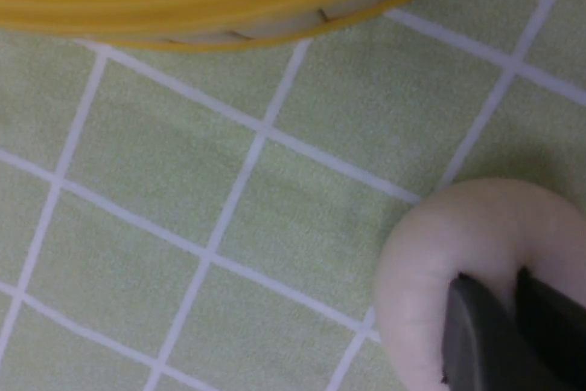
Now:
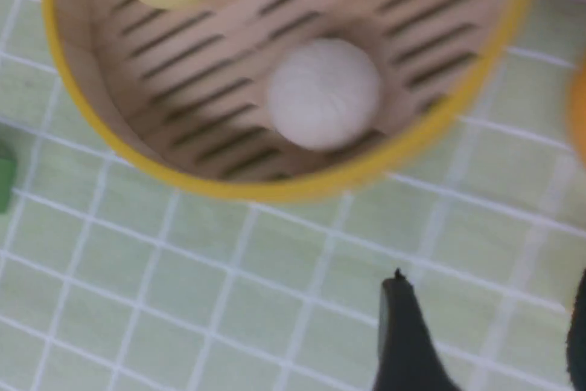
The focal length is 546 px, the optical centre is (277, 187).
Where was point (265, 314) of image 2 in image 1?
[117, 270]
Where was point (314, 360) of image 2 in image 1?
[203, 359]
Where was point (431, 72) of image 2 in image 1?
out of view
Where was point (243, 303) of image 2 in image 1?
[76, 245]
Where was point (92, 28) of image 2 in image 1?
out of view
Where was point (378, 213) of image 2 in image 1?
[361, 97]
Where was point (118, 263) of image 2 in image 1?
out of view
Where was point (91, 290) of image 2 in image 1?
out of view
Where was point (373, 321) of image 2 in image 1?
[321, 306]
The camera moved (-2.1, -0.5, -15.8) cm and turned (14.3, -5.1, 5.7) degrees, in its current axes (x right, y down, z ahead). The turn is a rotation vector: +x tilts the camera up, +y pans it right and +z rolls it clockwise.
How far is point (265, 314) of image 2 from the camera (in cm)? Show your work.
Same point in image 1: (117, 270)
Lens distortion: small
Without the rotation = (117, 270) rotated by (-14.3, 5.1, -5.7) degrees = (175, 429)
Disparity in y = 429 - 314 = 115 px
Pixels from centre = 429 - 187 = 242 px
Depth = (focal length × move down - pixels from centre × move ahead) / disparity = (546 × (-0.5) - 242 × (-15.8)) / 115 = (-273 - (-3823.6)) / 115 = 3550.6 / 115 = 30.9 cm
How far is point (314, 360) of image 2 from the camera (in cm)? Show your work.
Same point in image 1: (203, 359)
Lens distortion: small
Without the rotation = (203, 359) rotated by (-14.3, 5.1, -5.7) degrees = (273, 528)
Disparity in y = 528 - 360 = 168 px
Pixels from centre = 528 - 187 = 341 px
Depth = (focal length × move down - pixels from centre × move ahead) / disparity = (546 × (-0.5) - 341 × (-15.8)) / 168 = (-273 - (-5387.8)) / 168 = 5114.8 / 168 = 30.4 cm
